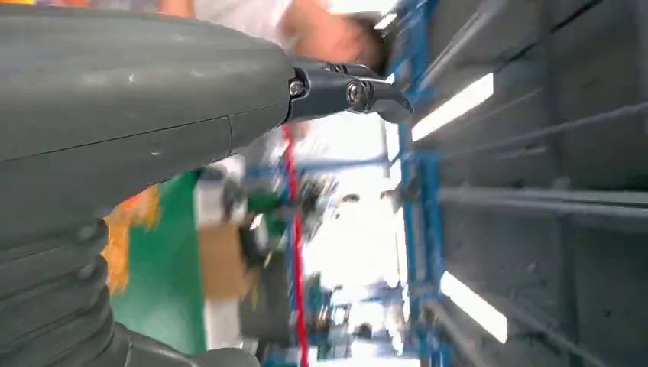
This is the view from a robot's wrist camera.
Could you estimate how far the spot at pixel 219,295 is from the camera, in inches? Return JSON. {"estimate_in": 36}
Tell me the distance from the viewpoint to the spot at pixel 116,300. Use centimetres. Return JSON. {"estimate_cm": 56}
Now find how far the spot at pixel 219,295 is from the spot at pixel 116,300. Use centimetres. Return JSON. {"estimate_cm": 38}
